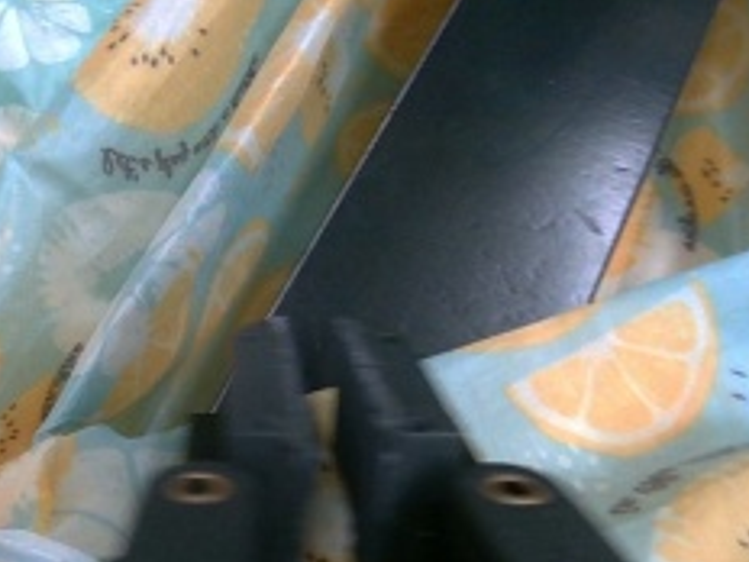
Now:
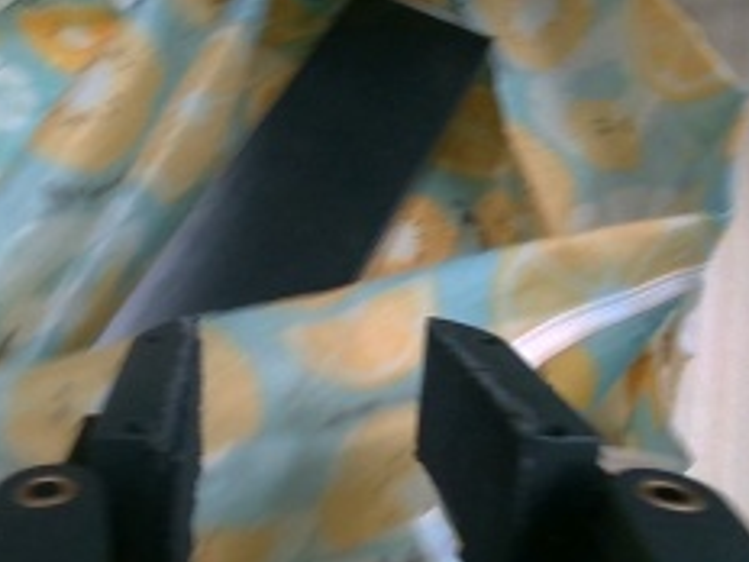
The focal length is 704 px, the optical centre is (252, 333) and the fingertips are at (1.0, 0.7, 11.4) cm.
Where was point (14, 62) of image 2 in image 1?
out of view
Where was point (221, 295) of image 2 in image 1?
[381, 311]
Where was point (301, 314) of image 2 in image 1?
[530, 356]
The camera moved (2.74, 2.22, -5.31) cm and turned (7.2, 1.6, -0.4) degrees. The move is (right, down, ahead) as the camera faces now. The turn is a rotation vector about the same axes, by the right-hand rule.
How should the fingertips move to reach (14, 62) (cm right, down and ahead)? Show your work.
In image 1: out of view, so can't triangulate
Depth by eye: about 26.4 cm
Right of the camera = (x - centre x) * depth / focal length = (14 - 252) * 26.4 / 704 = -8.9 cm
Down from the camera = (y - centre y) * depth / focal length = (62 - 333) * 26.4 / 704 = -10.2 cm
From the fingertips = (right, down, depth) - fingertips = (-8.9, -10.2, 26.4) - (1.0, 0.7, 11.4) = (-9.9, -10.9, 15.0) cm
Is that point where the fingertips would close? no
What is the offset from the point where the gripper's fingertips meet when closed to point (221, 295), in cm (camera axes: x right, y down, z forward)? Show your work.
In image 1: (381, 311)
Lens distortion: small
Corrected for the turn = (381, 311) rotated by (-7.2, -1.6, 0.4) degrees = (361, 400)
Disparity in x = 361 - 221 = 140 px
Pixels from centre = 361 - 252 = 109 px
Depth = (focal length * move right - pixels from centre * move ahead) / disparity = (704 * 2.74 - 109 * (-5.31)) / 140 = (1928.96 - (-578.79)) / 140 = 2507.75 / 140 = 17.9 cm
Right of the camera = (x - centre x) * depth / focal length = (221 - 252) * 17.9 / 704 = -0.8 cm
Down from the camera = (y - centre y) * depth / focal length = (295 - 333) * 17.9 / 704 = -1.0 cm
From the fingertips = (right, down, depth) - fingertips = (-0.8, -1.0, 17.9) - (1.0, 0.7, 11.4) = (-1.8, -1.7, 6.5) cm
Is that point where the fingertips would close? no
